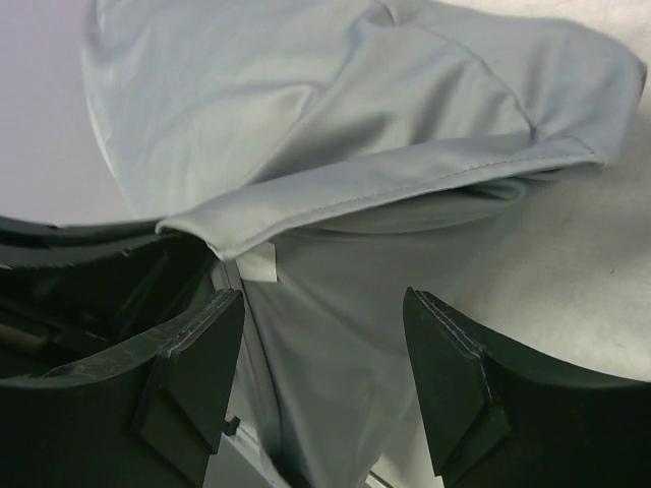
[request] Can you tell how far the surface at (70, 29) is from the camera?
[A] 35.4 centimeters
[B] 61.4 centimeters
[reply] B
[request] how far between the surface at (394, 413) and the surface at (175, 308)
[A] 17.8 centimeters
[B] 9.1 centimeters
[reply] A
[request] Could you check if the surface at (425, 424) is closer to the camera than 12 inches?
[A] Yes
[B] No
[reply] A
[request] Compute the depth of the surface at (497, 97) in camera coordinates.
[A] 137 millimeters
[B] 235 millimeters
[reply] B
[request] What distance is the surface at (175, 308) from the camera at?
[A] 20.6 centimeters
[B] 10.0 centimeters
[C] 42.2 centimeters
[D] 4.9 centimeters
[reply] A
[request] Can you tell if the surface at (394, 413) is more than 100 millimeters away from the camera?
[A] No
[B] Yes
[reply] B
